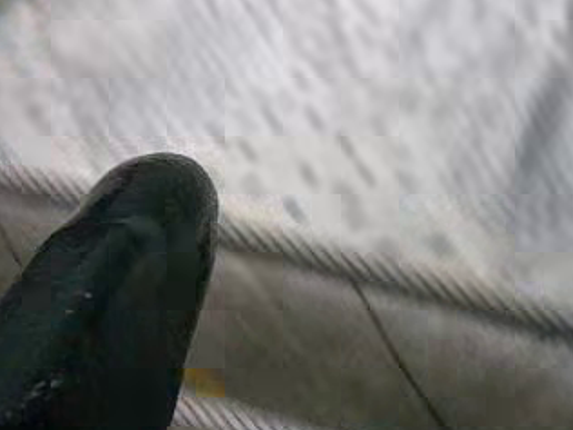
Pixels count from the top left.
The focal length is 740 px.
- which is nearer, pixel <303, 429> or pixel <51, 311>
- Pixel <51, 311>.
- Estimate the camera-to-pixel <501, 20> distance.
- 33.2 centimeters.
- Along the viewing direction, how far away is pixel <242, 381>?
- 27.4 centimeters.
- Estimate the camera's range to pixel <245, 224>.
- 26.5 centimeters.
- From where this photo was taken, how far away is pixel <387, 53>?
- 32.2 centimeters.
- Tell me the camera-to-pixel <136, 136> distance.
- 29.9 centimeters.
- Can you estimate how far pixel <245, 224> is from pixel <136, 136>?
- 6.5 centimeters.
